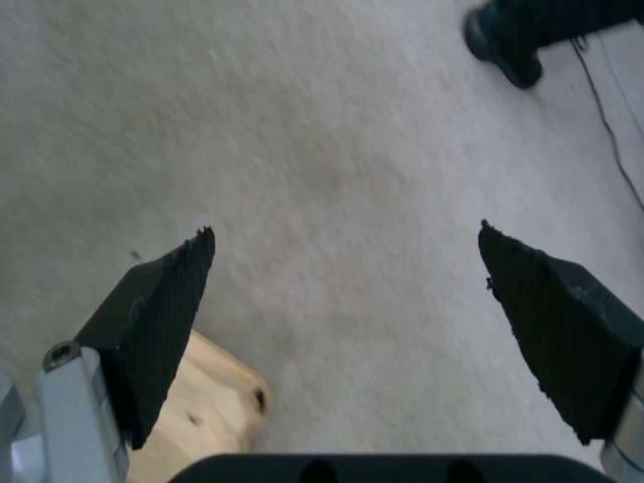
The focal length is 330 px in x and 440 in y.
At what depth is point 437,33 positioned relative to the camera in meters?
0.69

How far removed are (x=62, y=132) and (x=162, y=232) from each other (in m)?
0.11

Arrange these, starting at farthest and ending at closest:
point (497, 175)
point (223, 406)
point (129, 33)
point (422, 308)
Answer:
point (497, 175) > point (422, 308) > point (129, 33) > point (223, 406)

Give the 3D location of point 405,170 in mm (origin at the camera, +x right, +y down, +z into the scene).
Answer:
(134, -89, 524)

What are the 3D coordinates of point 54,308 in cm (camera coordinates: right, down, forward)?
(-21.9, 4.0, 26.4)

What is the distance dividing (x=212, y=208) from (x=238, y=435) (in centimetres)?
18.1

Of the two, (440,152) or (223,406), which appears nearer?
(223,406)

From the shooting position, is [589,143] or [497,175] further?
[589,143]

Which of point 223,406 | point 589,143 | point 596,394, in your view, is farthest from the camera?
point 589,143

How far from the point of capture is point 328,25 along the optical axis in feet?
1.69

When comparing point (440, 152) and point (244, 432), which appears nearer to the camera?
point (244, 432)

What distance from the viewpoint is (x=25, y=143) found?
0.28 metres

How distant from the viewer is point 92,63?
0.32 m

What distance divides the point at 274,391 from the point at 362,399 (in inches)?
4.37

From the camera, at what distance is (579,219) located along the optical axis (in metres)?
0.82

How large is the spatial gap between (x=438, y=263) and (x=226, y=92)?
358 mm

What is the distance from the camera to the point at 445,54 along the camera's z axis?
2.235ft

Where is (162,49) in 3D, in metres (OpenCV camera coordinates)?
(-0.181, -0.164, 0.365)

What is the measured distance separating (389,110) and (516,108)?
0.45 meters

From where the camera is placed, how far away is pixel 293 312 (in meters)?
0.37

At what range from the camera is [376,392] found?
1.297 feet

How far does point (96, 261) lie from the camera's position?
28.6cm

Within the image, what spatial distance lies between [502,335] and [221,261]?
0.47 m
